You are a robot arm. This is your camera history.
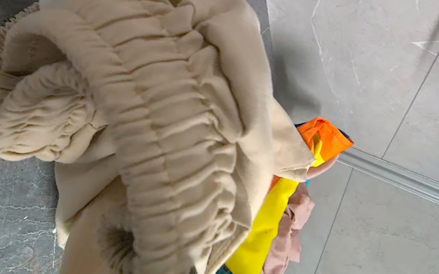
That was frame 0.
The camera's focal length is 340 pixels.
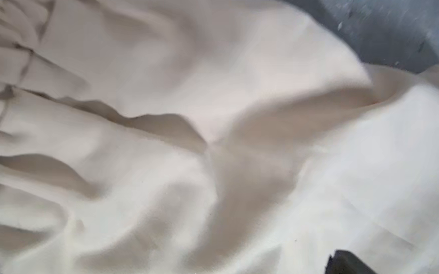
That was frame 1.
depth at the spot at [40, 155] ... 11.9 cm
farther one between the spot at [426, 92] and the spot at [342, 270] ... The spot at [426, 92]
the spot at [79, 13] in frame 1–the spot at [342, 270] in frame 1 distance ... 11.5 cm
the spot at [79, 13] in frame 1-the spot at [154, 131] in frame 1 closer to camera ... The spot at [79, 13] in frame 1
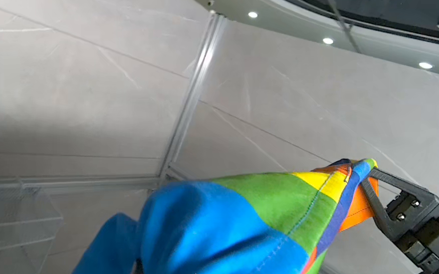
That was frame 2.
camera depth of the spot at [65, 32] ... 61.8 cm
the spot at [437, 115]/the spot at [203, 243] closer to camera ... The spot at [203, 243]
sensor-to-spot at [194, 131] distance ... 103.1 cm
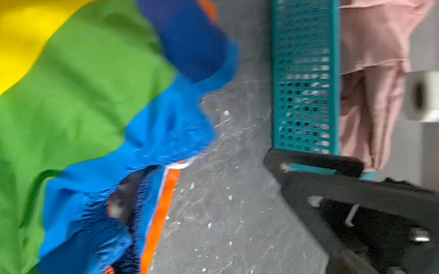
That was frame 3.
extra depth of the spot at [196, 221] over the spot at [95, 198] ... 16.7 cm
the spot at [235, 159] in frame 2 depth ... 97.1 cm
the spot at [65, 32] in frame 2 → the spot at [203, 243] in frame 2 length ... 64.4 cm
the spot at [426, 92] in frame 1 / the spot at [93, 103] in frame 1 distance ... 21.2 cm
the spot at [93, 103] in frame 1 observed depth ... 12.8 cm
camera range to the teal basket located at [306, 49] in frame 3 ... 48.4 cm
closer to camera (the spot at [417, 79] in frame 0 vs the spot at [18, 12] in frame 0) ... The spot at [18, 12] in frame 0
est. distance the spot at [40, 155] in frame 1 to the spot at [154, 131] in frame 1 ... 4.8 cm
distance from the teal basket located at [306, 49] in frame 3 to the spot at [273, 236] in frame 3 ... 27.9 cm
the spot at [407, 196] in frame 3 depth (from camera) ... 19.1 cm
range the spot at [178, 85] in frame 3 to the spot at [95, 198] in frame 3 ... 10.2 cm
